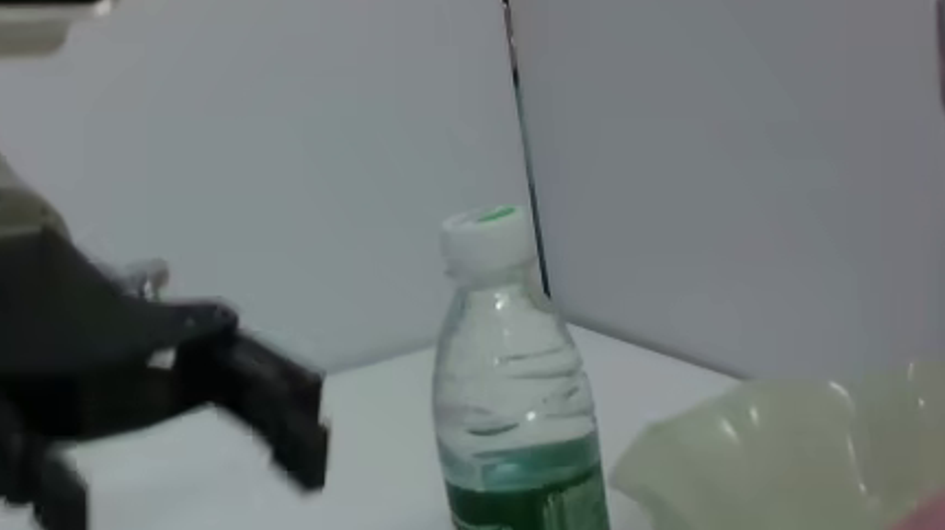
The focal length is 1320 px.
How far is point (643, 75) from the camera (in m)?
0.811
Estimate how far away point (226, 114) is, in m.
0.901
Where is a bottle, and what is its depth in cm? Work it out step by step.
Position in the image: (514, 404)
Edge pixels: (441, 457), (598, 435)
Apparent size = sqrt((598 - 441)**2 + (457 - 435)**2) = 159 px
Real size ~ 5.8 cm
Depth = focal length * real size / apparent size = 1320 * 5.8 / 159 = 48.2 cm
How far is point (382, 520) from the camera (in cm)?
68.7
